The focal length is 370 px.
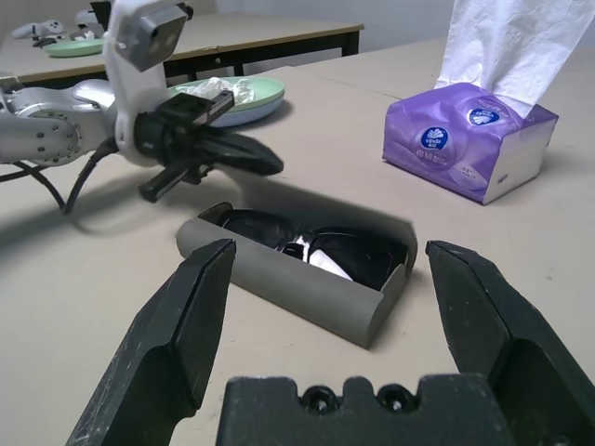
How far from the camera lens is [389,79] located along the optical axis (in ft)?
2.238

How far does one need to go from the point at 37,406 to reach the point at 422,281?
223 millimetres

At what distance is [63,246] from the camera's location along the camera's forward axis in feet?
0.928

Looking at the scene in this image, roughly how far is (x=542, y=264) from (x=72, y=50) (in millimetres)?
1270

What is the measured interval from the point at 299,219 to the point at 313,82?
480 mm

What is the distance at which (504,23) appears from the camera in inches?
11.82

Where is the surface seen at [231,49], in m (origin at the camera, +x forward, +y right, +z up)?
(1.121, -0.193, 0.534)

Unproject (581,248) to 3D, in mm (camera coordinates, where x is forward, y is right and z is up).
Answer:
(257, 204, -18)

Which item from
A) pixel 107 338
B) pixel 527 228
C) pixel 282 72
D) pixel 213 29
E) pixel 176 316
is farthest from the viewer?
pixel 213 29

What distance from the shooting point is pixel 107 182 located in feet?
1.229

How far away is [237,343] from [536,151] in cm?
31.1

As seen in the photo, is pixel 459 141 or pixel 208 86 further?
pixel 208 86

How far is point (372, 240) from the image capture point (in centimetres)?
23.8

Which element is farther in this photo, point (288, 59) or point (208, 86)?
point (288, 59)

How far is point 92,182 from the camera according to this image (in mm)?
376

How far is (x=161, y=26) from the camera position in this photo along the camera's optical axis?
0.236 meters

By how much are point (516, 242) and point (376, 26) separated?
1.713m

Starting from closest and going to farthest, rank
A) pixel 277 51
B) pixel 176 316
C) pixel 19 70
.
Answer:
pixel 176 316 → pixel 19 70 → pixel 277 51

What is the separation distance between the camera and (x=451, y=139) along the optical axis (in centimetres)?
31.3

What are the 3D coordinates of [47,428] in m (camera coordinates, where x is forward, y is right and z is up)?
(0.165, -0.112, -0.094)

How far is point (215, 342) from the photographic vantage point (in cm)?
10.3

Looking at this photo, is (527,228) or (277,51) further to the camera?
(277,51)

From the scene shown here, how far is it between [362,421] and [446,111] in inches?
12.50
